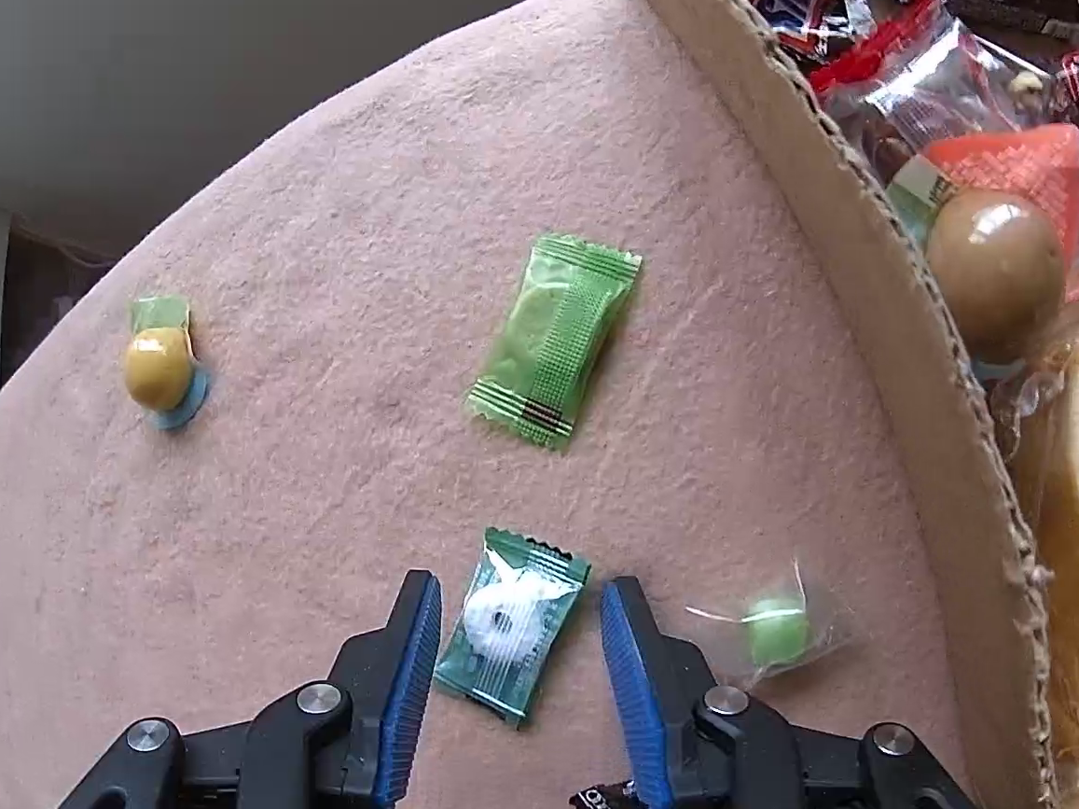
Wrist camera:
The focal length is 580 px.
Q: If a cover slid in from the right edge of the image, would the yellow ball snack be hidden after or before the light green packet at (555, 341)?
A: after
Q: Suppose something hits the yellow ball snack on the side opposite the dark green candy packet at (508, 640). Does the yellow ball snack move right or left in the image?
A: right
